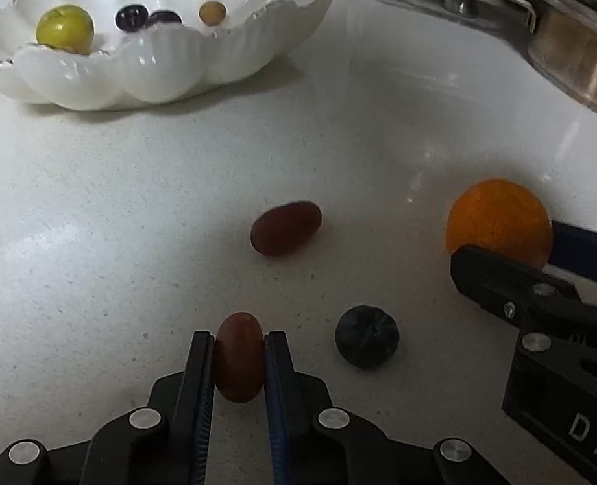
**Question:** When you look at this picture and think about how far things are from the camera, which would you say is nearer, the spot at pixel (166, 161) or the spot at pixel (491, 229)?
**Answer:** The spot at pixel (491, 229).

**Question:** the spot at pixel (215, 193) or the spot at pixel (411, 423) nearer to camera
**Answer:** The spot at pixel (411, 423).

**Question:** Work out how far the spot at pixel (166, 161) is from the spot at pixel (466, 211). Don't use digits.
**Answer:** Six inches.

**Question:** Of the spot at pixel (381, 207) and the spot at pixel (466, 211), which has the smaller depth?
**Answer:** The spot at pixel (466, 211).

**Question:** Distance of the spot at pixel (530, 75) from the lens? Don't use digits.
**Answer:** Thirteen inches.

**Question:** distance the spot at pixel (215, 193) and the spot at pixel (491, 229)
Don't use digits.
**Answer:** Five inches.

